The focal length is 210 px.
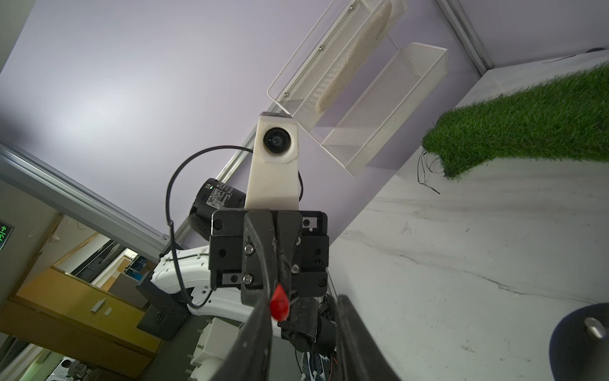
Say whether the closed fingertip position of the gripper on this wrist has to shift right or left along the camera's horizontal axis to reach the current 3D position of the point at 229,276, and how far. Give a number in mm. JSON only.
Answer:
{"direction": "left", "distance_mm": 61}

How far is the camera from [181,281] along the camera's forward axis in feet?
1.20

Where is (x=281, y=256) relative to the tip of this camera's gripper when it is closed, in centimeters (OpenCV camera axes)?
(-1.3, -1.1, 3.6)

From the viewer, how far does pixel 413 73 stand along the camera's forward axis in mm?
572

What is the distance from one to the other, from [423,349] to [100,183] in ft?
2.87

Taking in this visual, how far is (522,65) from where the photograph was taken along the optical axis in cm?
51.8

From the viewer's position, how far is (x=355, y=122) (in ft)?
2.00

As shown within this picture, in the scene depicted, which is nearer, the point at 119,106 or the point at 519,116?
the point at 519,116

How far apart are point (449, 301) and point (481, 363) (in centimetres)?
8.2

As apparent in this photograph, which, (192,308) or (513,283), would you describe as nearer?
(513,283)

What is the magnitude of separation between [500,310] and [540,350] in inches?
2.00

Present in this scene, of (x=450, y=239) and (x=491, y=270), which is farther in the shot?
(x=450, y=239)

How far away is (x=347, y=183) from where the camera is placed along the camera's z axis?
711 millimetres

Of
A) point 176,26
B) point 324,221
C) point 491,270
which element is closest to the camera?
point 324,221

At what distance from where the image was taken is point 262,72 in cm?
58.1

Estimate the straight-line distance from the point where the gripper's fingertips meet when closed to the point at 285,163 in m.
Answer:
0.10

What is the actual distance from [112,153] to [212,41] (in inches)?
16.06

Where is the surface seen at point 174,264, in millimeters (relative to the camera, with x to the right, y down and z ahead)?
(-221, 129, 375)

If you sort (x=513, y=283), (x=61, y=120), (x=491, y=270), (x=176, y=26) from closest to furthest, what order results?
(x=513, y=283) < (x=491, y=270) < (x=176, y=26) < (x=61, y=120)

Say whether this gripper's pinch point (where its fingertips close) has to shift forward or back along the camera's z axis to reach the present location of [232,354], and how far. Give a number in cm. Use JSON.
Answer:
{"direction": "back", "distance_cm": 3.1}

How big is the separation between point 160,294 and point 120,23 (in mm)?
595

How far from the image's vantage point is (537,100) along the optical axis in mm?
400

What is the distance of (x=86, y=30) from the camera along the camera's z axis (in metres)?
0.51

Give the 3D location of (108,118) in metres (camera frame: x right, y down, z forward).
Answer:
(-0.521, -0.169, 0.576)

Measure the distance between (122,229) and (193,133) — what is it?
1.199 ft

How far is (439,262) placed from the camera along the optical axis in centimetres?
40.4

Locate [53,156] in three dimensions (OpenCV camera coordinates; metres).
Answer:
(-0.687, -0.076, 0.592)
